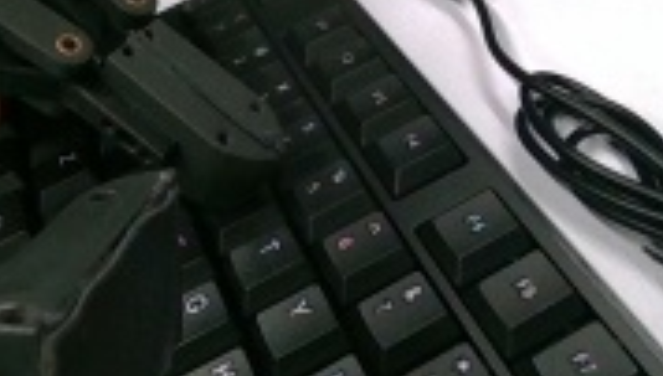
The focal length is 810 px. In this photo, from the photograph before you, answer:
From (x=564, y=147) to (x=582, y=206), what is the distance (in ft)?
0.051

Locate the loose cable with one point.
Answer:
(594, 150)

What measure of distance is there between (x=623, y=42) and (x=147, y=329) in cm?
18.2

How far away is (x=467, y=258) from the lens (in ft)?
0.527

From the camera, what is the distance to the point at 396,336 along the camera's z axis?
0.504ft

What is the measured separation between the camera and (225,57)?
0.229m

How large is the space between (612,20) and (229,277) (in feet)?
0.440

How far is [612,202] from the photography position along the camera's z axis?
0.174 m

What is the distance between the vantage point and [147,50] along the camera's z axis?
18.2cm

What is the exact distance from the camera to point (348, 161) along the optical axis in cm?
19.0

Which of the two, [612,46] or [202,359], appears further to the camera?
[612,46]

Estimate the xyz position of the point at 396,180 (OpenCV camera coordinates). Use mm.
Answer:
(15, -2, 181)

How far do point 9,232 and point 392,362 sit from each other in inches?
4.26

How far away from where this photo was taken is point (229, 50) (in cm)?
23.0

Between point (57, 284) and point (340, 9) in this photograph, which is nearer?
point (57, 284)

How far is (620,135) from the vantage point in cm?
18.5

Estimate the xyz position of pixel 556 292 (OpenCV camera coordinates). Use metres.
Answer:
(0.042, 0.019, 0.149)

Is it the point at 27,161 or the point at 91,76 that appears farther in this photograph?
the point at 27,161
